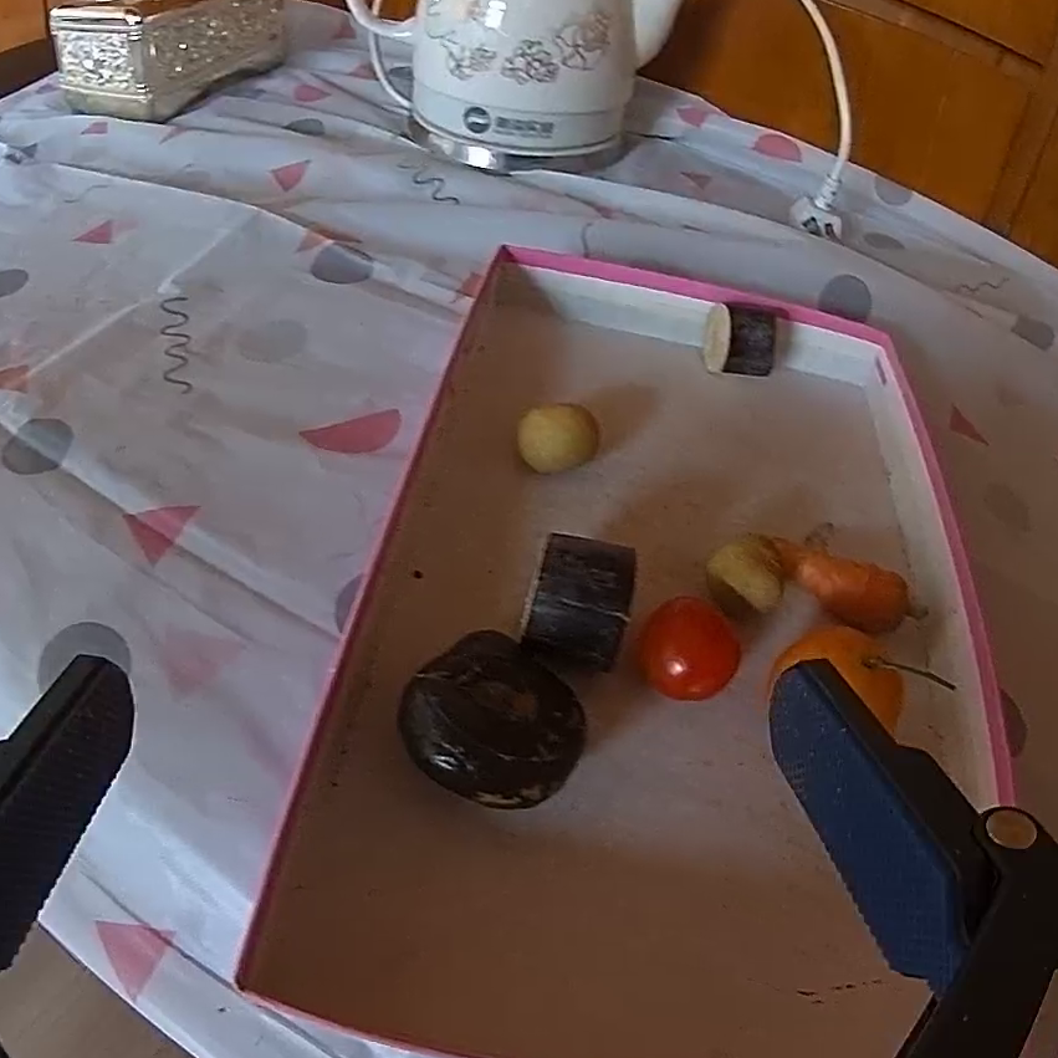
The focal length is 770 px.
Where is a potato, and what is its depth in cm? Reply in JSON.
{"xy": [556, 437], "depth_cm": 25.7}
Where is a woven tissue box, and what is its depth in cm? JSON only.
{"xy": [156, 37], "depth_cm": 47.3}
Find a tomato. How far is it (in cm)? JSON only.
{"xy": [688, 649], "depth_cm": 19.5}
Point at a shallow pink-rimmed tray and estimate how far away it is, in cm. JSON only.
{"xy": [659, 925], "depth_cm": 15.9}
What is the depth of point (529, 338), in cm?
32.8
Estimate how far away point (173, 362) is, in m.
0.306
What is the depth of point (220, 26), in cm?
51.8
